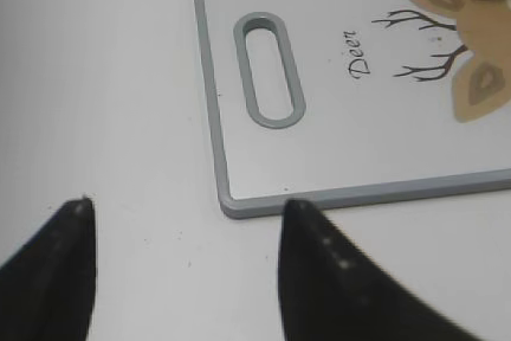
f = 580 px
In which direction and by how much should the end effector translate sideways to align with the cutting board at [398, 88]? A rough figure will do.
My estimate is 15 cm right.
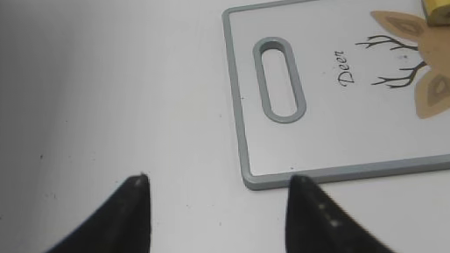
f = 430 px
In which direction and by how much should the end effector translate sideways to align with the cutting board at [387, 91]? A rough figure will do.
My estimate is 16 cm right.
